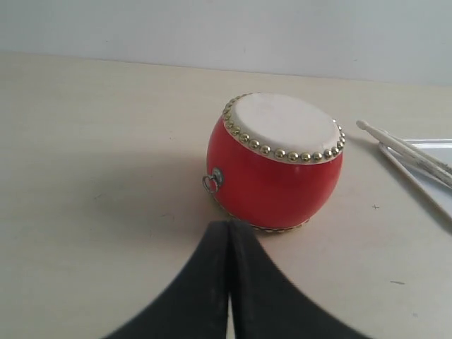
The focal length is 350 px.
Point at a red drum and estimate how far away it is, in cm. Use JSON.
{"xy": [275, 148], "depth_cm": 29.8}
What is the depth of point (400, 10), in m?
0.69
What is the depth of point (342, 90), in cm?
71.0
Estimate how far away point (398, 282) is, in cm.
33.4
